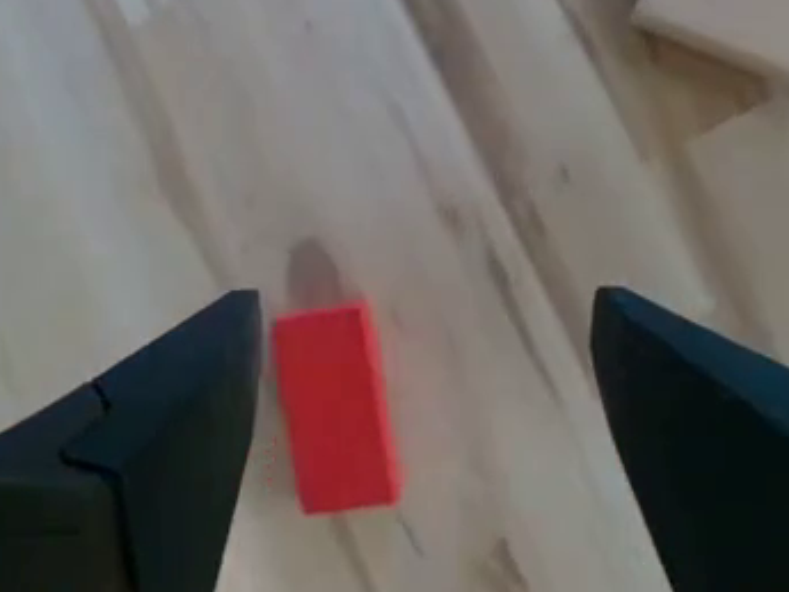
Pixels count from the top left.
Say right or left: where are the gripper jaws relative to the red block at (332, 401) in the photo? right
Down or up in the image: which way moves the gripper toward the red block at (332, 401)? down
